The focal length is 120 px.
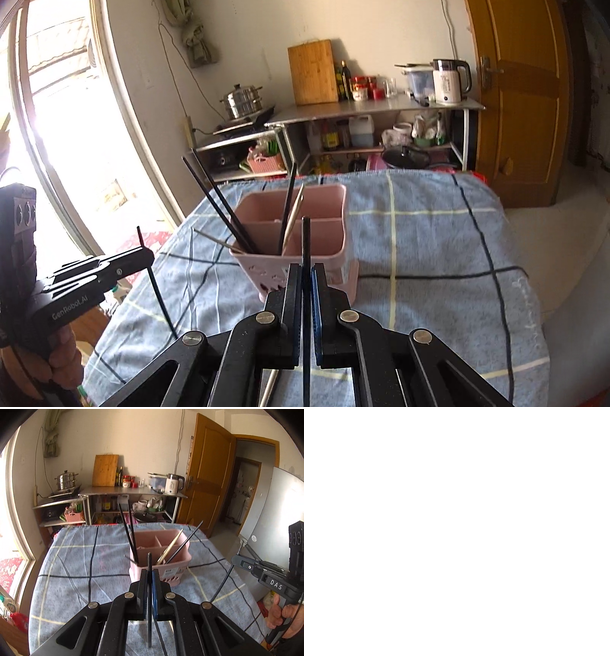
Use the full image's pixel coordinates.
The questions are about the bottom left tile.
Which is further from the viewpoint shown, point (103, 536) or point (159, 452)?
point (159, 452)

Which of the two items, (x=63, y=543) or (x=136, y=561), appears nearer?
(x=136, y=561)

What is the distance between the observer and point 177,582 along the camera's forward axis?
342mm

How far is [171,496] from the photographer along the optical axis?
1.203 meters

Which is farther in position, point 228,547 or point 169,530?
point 228,547

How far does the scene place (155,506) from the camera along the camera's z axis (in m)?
1.587

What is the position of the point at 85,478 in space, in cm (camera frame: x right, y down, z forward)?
(-87.0, -85.4, 121.0)

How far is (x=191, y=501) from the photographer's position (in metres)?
1.443

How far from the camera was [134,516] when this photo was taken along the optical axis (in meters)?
1.372

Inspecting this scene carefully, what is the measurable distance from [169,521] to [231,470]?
1.345 meters

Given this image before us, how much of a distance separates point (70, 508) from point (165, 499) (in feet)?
4.145

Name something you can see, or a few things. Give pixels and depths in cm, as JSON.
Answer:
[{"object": "holder", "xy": [171, 559], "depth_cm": 25.9}]

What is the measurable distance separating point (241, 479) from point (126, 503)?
3.448 metres

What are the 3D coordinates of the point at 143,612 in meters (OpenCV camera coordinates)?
(-0.005, 0.048, 0.069)

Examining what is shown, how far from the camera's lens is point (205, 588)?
331 mm

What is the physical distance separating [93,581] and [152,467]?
157.4 cm

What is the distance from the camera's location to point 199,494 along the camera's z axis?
1.399m

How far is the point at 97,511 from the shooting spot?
1.394m
